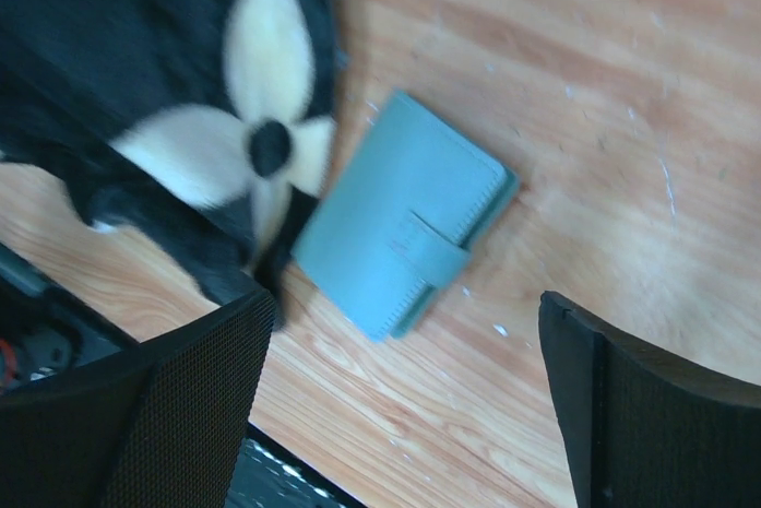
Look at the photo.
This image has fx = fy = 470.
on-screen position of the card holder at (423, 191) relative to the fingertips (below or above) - Above
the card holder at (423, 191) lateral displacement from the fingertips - Right 5 mm
